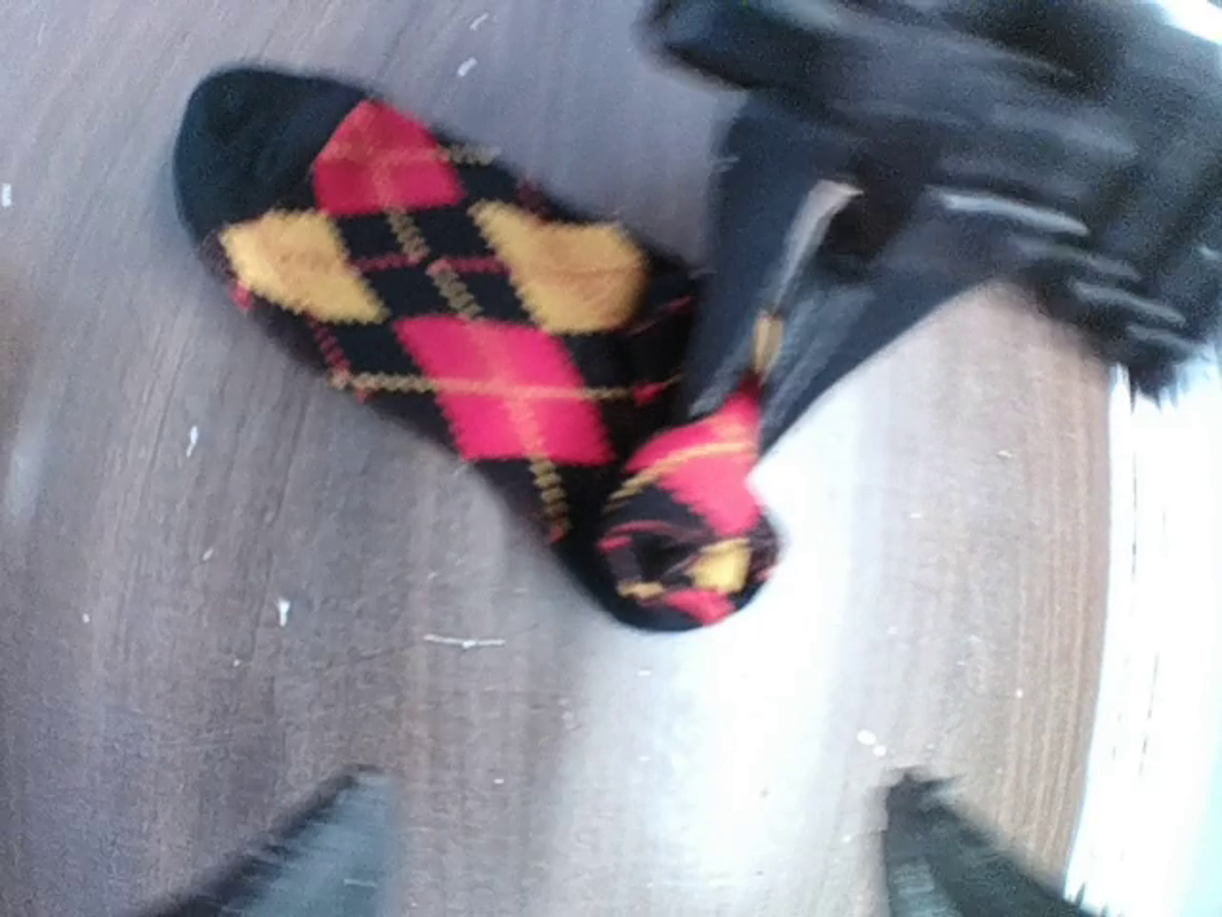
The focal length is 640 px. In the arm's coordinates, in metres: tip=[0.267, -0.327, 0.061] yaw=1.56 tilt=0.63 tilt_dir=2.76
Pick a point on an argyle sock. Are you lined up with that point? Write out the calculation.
Argyle sock: pixel (461, 325)
Spot straight below the gripper: (574, 729)
Offset right in the picture ~ -0.031 m
Offset up in the picture ~ 0.097 m
Picture right, in the arm's axes = (cos(yaw), sin(yaw)) = (cos(1.56), sin(1.56)) = (0.011, 1.000)
Picture up, in the arm's axes = (-sin(yaw), cos(yaw)) = (-1.000, 0.011)
Move = offset right * picture right + offset up * picture up = -0.031 * (0.011, 1.000) + 0.097 * (-1.000, 0.011) = (-0.097, -0.030) m
New position = tip + move = (0.267, -0.327) + (-0.097, -0.030) = (0.170, -0.357) m
Length of the move = sqrt((-0.097)**2 + (-0.030)**2) = 0.102 m
Lined up (within 0.02 m)? 0.102 >= 0.02, so no
